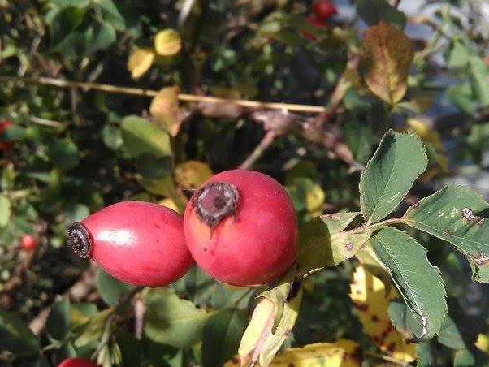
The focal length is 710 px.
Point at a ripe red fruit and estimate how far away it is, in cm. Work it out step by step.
Location: (134, 242)
Opposite edges: (67, 229), (191, 256)
Apparent size = √((191 − 67)² + (256 − 229)²) = 127 px
Physical size ≈ 2.0 cm
Distance = focal length × physical size ÷ apparent size = 710 × 2.0 ÷ 127 = 11.2 cm
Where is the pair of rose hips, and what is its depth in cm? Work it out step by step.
Location: (205, 234)
Opposite edges: (71, 247), (296, 224)
Apparent size = √((296 − 71)² + (247 − 224)²) = 226 px
Physical size ≈ 3.4 cm
Distance = focal length × physical size ÷ apparent size = 710 × 3.4 ÷ 226 = 10.7 cm
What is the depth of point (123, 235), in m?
0.112
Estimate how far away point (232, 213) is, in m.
0.102
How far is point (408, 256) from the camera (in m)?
0.106
